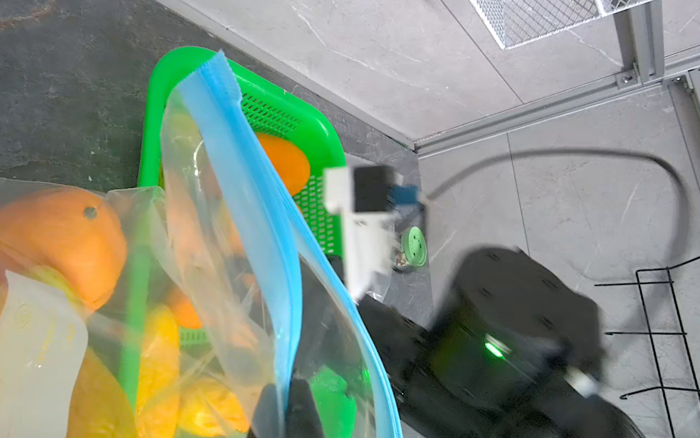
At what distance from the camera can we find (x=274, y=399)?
0.08 metres

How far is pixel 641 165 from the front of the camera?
0.76 metres

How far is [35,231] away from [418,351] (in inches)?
9.59

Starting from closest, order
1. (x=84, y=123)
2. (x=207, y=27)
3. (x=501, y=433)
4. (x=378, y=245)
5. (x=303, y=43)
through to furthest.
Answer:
(x=501, y=433) < (x=378, y=245) < (x=84, y=123) < (x=207, y=27) < (x=303, y=43)

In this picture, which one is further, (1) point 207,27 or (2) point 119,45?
(1) point 207,27

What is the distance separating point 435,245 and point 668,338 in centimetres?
41.3

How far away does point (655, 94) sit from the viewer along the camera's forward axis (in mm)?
755

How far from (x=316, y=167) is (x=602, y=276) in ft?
1.95

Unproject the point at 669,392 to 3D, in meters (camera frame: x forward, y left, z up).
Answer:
(0.705, -0.498, -0.258)

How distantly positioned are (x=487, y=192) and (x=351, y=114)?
37.0 centimetres

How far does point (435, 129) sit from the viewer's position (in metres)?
0.92

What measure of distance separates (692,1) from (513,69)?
0.22 metres

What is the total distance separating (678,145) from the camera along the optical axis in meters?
0.73

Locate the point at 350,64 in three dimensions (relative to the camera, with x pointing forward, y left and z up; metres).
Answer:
(0.627, 0.004, 0.247)

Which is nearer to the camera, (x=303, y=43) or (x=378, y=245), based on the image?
(x=378, y=245)

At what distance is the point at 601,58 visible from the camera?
0.71 m

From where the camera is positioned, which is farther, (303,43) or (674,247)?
(674,247)

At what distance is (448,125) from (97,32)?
744 mm

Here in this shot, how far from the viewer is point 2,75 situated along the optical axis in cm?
26.1

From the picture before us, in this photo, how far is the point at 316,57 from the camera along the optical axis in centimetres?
59.7

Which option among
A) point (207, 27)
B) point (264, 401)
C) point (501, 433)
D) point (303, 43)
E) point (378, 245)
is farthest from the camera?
point (303, 43)

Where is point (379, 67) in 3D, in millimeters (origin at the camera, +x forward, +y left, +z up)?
(649, -47, 248)

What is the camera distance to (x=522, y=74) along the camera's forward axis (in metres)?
0.73
